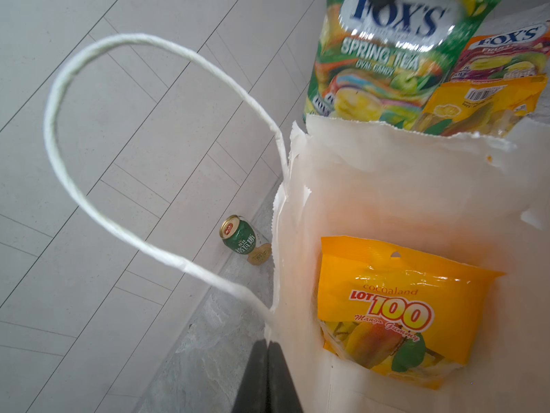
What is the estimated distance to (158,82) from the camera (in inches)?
17.82

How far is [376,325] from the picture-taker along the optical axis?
214mm

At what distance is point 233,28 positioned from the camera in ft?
1.737

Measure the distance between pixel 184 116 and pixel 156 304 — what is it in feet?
1.338

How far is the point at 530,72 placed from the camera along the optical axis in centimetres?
39.6

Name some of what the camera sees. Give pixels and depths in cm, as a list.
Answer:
- orange mango packet [397, 311]: 20.7 cm

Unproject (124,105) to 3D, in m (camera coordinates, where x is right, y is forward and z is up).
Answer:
(-0.281, 0.424, 0.175)

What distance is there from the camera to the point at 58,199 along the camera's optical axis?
0.384 meters

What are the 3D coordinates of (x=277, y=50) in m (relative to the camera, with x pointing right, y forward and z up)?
(0.003, 0.611, 0.369)

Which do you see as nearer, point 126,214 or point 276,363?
point 276,363

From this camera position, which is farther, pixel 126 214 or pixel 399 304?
pixel 126 214

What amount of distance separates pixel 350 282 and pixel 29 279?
530 mm

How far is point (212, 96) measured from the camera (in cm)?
52.5

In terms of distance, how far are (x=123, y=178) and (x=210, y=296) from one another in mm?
320

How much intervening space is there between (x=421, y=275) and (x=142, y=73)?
0.528 m

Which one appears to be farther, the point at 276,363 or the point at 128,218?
the point at 128,218

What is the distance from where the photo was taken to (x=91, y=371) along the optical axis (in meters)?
0.459

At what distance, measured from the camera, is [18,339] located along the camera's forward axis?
376 mm
